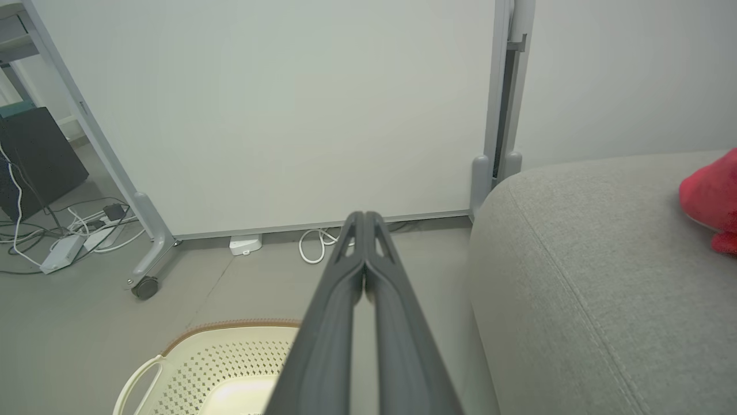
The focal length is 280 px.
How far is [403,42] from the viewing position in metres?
0.564

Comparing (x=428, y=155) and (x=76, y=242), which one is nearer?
(x=428, y=155)

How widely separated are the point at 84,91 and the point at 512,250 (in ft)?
3.162

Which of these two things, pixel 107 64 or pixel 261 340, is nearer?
pixel 261 340

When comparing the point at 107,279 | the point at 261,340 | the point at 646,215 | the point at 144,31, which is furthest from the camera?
the point at 107,279

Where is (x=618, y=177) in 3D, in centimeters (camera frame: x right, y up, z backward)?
(31.1, 3.6, -33.4)

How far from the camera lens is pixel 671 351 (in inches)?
6.80

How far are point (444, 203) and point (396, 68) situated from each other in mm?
369

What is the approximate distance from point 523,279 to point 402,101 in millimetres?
464

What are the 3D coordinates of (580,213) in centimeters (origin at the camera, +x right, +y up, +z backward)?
(23.3, -0.8, -29.8)

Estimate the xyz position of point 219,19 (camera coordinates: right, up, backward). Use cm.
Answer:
(-29.4, 37.7, -55.4)

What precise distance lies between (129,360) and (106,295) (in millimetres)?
314

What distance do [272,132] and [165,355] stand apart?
1.619ft

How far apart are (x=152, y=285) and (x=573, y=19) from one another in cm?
119.4

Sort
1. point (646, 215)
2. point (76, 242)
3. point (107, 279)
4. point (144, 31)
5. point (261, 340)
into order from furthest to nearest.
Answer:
point (76, 242)
point (107, 279)
point (144, 31)
point (261, 340)
point (646, 215)

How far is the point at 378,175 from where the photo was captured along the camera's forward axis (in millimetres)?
732

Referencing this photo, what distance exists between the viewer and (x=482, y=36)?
55.0cm

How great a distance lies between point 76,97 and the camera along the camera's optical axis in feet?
2.136

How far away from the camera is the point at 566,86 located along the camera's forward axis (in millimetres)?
590

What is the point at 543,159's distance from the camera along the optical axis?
68.6cm

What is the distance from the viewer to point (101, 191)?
1474 mm

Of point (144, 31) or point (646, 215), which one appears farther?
point (144, 31)

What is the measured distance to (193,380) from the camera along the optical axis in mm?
492
